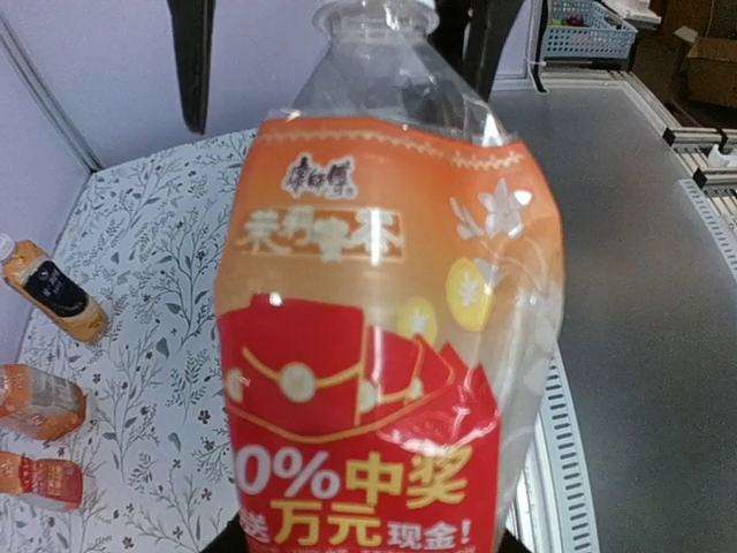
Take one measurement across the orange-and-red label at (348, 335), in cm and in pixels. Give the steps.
Actual span ≈ 3.6 cm
Endpoints: (221, 335), (499, 335)
Span in the image = 499 − 221 = 278 px
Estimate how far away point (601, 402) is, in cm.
35.9
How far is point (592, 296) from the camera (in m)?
0.429
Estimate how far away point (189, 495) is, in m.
0.364
